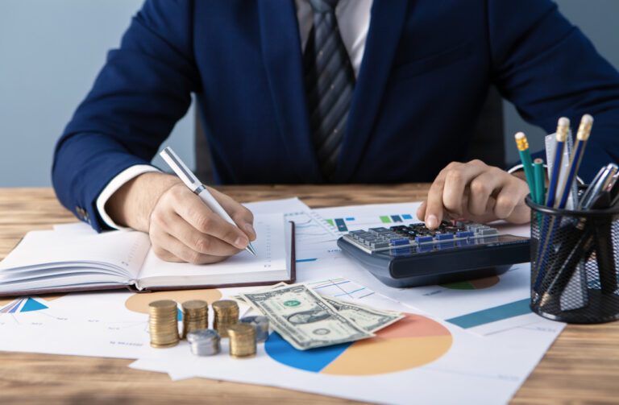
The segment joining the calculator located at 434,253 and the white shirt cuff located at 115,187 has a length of 44.6 cm.
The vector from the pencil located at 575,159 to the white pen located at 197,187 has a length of 40.7 cm.
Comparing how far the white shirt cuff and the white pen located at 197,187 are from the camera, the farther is the white shirt cuff.
